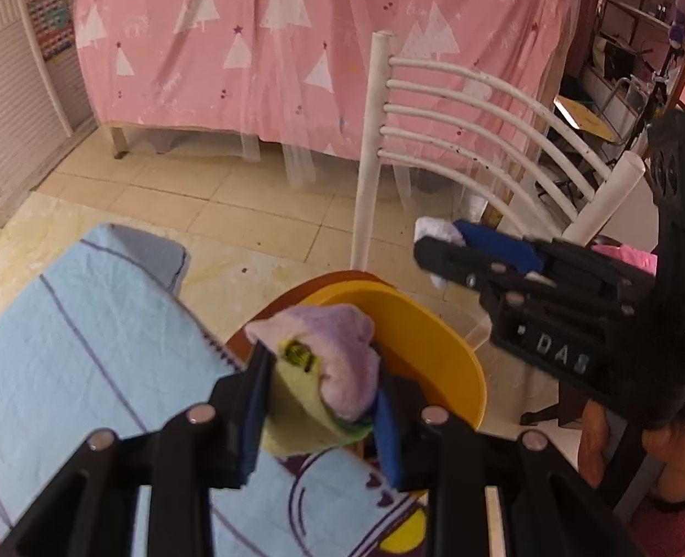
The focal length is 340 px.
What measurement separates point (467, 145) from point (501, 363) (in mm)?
738

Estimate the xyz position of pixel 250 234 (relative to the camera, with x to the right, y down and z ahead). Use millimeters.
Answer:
(-346, -166, 1240)

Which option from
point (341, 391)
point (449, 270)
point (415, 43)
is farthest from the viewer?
point (415, 43)

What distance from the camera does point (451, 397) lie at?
14.59 inches

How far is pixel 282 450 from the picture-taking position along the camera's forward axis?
0.103m

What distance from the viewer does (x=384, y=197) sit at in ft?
4.492

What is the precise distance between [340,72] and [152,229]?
954 millimetres

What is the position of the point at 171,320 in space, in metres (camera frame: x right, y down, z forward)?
(-0.121, 0.030, 0.217)

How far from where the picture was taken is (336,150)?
3.884 ft

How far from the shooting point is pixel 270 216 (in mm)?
1296

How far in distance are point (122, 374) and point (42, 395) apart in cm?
8.1

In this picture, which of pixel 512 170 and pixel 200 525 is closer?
pixel 200 525

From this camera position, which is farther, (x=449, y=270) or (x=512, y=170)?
(x=512, y=170)

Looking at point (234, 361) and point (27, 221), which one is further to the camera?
point (27, 221)

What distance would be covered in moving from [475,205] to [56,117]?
2446mm

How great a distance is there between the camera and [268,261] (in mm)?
1177

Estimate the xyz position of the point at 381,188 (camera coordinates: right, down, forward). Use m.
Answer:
(0.169, -0.379, 1.390)

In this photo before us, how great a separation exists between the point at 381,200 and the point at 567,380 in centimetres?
131.8

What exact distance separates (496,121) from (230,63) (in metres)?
0.977

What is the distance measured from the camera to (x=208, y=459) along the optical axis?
6.5 centimetres

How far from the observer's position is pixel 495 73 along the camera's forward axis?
882 mm

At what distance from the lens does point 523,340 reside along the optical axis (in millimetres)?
99

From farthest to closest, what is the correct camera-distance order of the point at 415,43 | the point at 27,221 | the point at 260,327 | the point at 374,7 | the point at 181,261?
the point at 27,221 → the point at 415,43 → the point at 374,7 → the point at 181,261 → the point at 260,327
